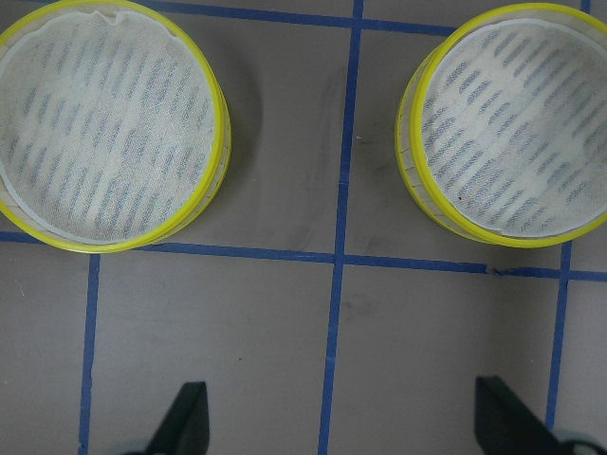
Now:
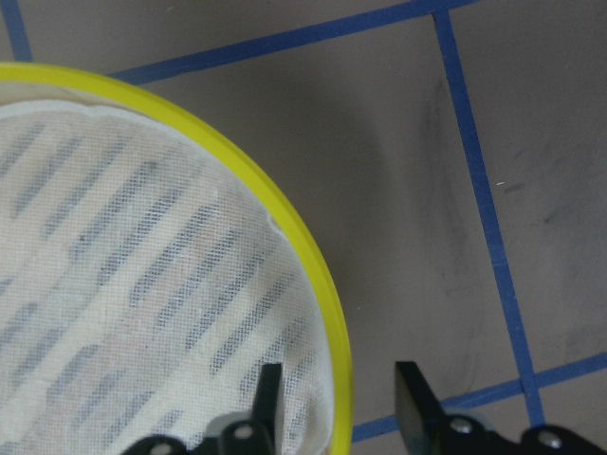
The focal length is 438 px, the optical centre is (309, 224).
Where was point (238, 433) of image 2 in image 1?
on the gripper
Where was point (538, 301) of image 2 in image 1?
[359, 213]
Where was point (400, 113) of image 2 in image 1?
[314, 78]
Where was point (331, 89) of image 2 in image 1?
[279, 51]
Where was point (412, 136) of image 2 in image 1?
[316, 93]
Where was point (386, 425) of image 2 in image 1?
[247, 252]
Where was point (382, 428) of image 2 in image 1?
[244, 254]
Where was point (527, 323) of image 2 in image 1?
[348, 224]
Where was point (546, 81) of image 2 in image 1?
[405, 88]
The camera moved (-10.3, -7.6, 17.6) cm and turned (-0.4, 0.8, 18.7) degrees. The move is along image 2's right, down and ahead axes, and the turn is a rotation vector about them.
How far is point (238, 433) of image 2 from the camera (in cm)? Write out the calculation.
Match in image 1: it moves with the camera, so can't triangulate
Estimated depth ≈ 10.9 cm
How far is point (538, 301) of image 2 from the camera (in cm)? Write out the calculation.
Match in image 1: (359, 213)
Lens distortion: small
Without the rotation = (359, 213) rotated by (0.4, -0.8, -18.7) degrees = (346, 196)
Disparity in x = 346 − 538 = -192 px
Pixels from centre = 346 − 309 = 37 px
Depth = (focal length × move right − pixels from centre × move ahead) / disparity = (438 × (-10.3) − 37 × 17.6) / (-192) = (-4511.4 − 651.2) / (-192) = -5162.6 / (-192) = 26.9 cm
